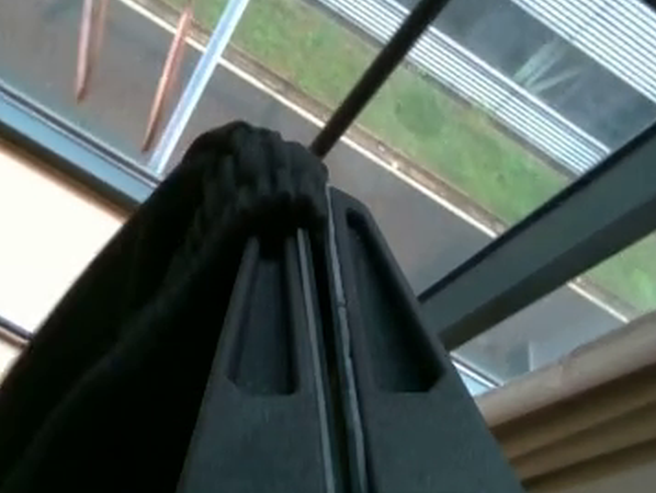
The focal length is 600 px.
Checking: how far is the spot at 555,313 from the spot at 544,462? Give it in mm. Tell me briefly. Answer: Close to 337 millimetres.
What distance separates the spot at 186,0 from the spot at 539,43? Give it in mm. Tell me briefly. Answer: Best guess: 650 millimetres.
depth from camera for the spot at 248,89
Give it in mm. Tell me briefly. Answer: About 1228 millimetres.
Which one is farther, camera-wise: the spot at 186,0 or the spot at 555,313? Tell me briefly. Answer: That's the spot at 555,313.
What's the as-the-crow-flies distance from the spot at 653,166 to the spot at 546,120? Give it in mm. Tell me briefly. Answer: ~195 millimetres
Depth to the spot at 653,166, please. Give it in mm. Tell me briefly. Answer: It's 1102 millimetres away.
How far into the scene is the spot at 539,43, counting from the camera? Give it in mm. Tell me briefly. Answer: 1056 millimetres, roughly.
